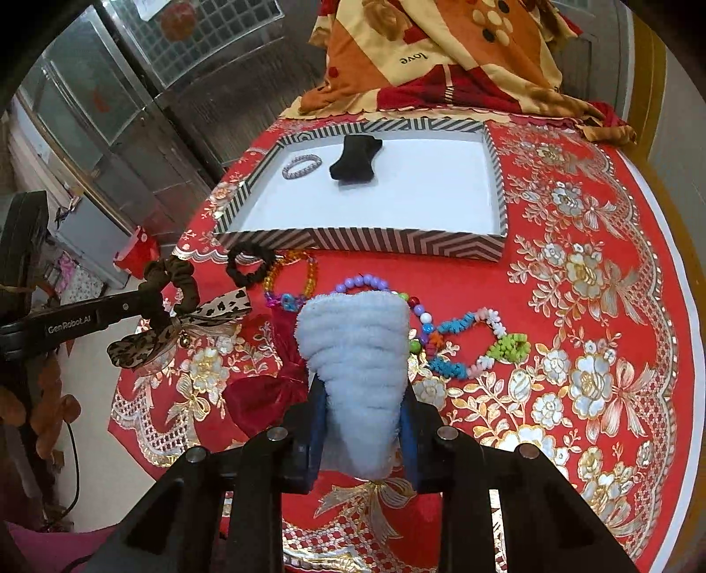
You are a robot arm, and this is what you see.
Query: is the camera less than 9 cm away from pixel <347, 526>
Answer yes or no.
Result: no
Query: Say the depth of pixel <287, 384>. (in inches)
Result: It's roughly 8.1 in from the lens.
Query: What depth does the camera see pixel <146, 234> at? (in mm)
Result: 1831 mm from the camera.
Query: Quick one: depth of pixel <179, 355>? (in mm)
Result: It's roughly 281 mm from the lens.
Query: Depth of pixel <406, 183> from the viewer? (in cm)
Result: Its depth is about 29.8 cm.
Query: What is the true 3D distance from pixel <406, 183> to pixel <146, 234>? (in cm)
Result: Somewhere around 253.3 cm.
